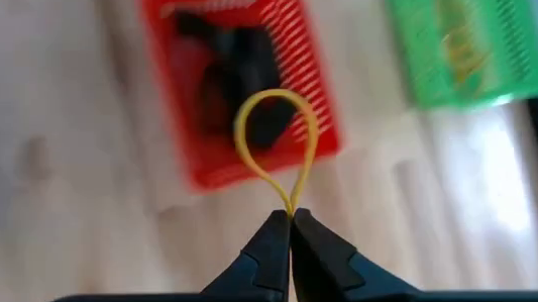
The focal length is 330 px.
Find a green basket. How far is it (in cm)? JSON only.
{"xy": [464, 25], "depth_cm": 33.3}
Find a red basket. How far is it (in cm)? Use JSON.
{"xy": [233, 5], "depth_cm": 26.7}
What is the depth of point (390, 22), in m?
0.320
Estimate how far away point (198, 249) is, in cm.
25.8
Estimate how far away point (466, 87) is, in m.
0.329
